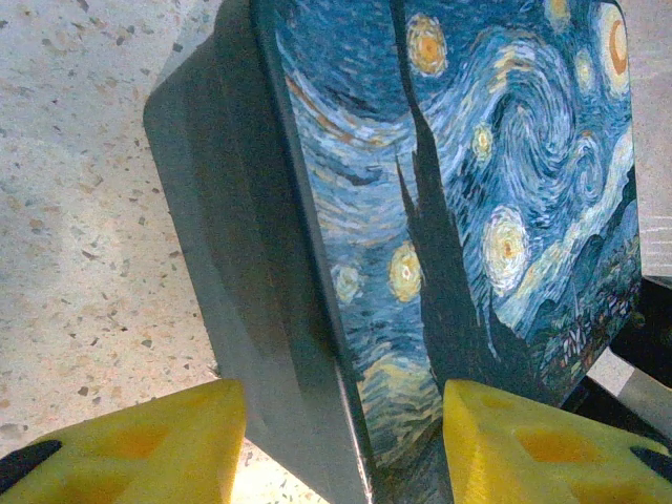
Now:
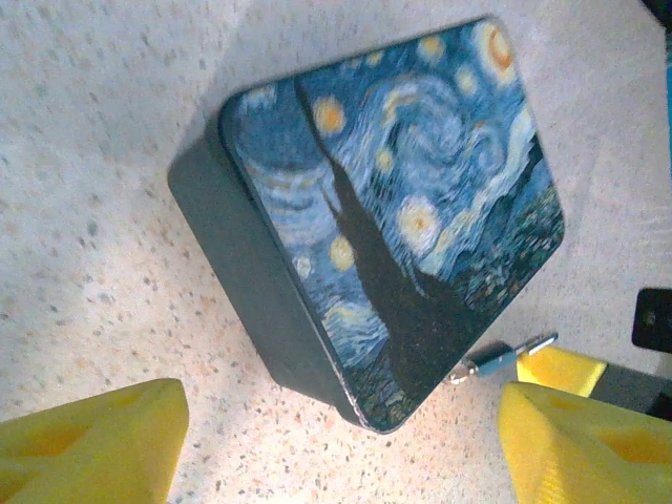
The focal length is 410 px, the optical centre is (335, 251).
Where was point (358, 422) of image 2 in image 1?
out of view
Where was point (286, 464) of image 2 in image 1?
out of view
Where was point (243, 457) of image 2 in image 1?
out of view
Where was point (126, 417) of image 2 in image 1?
on the gripper
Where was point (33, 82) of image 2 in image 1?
out of view
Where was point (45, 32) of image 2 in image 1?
out of view
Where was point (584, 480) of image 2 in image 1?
on the gripper
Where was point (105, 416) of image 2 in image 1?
on the gripper
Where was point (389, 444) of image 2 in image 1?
out of view
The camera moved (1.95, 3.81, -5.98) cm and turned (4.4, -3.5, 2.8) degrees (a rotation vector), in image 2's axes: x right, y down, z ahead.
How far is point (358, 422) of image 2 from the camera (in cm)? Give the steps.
Same point in image 1: out of view, so can't triangulate
Depth ≈ 14.3 cm
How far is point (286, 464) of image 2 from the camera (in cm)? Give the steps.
Same point in image 1: out of view, so can't triangulate
Depth ≈ 20.4 cm
